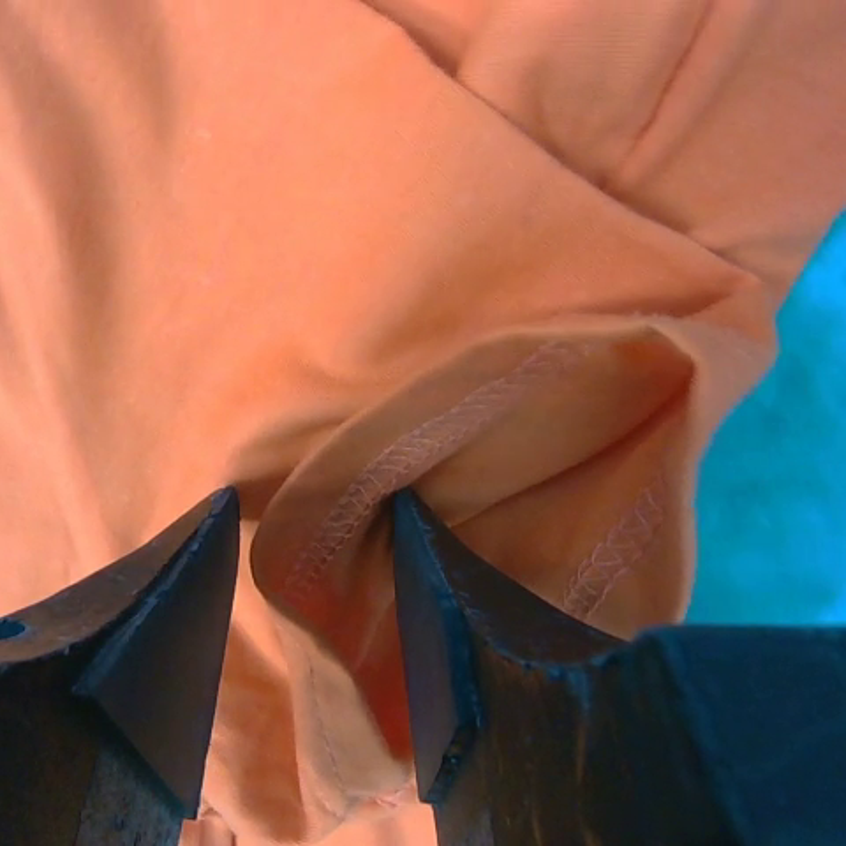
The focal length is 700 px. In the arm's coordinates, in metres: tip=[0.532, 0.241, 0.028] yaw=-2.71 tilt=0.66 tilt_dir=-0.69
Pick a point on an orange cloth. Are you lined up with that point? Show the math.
Orange cloth: pixel (138, 254)
Going straight down, the gripper lands at: (313, 505)
Gap right in the picture ~ -0.041 m
Gap up in the picture ~ 0.052 m
Picture right, in the arm's axes = (cos(yaw), sin(yaw)) = (cos(-2.71), sin(-2.71)) = (-0.908, -0.418)
Picture up, in the arm's axes = (-sin(yaw), cos(yaw)) = (0.418, -0.908)
Move = gap right * picture right + gap up * picture up = -0.041 * (-0.908, -0.418) + 0.052 * (0.418, -0.908) = (0.059, -0.030) m
Goal = tip + move = (0.532, 0.241) + (0.059, -0.030) = (0.591, 0.211) m
Distance to move = sqrt(0.059**2 + (-0.030)**2) = 0.066 m
Lined up (within 0.02 m)? 0.066 >= 0.02, so no
